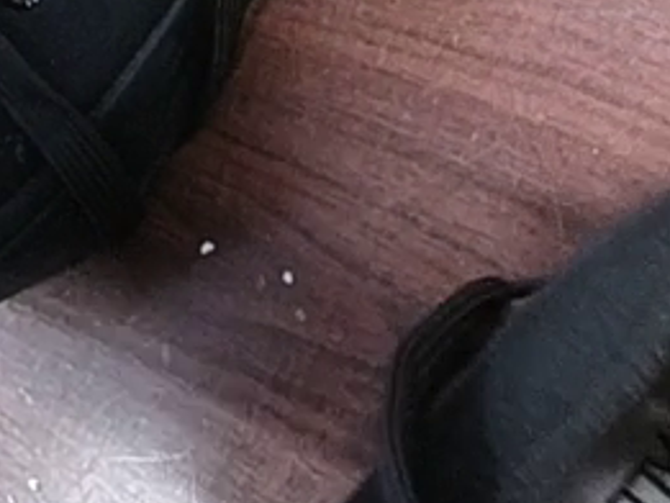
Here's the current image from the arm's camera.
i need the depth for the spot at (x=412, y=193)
About 16.7 centimeters from the camera.
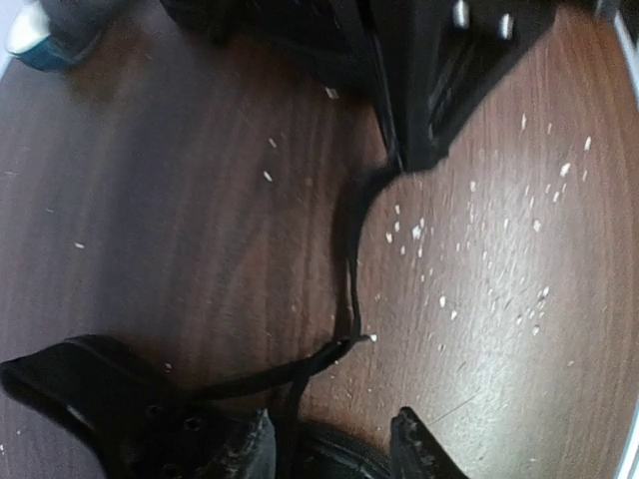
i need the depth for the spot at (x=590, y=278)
About 16.6 centimeters from the camera.
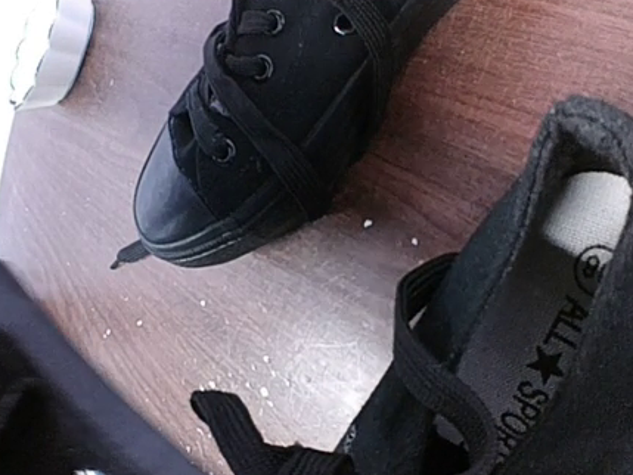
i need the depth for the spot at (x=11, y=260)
About 55.6 centimeters from the camera.
